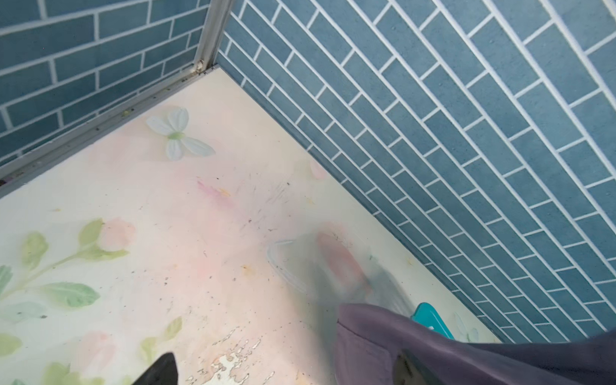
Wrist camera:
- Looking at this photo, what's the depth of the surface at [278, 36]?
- 537 millimeters
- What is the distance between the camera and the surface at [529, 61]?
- 440 millimeters
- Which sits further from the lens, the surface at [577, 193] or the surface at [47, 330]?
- the surface at [577, 193]
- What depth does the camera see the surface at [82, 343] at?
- 246 millimeters
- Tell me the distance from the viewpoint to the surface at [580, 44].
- 414 millimeters
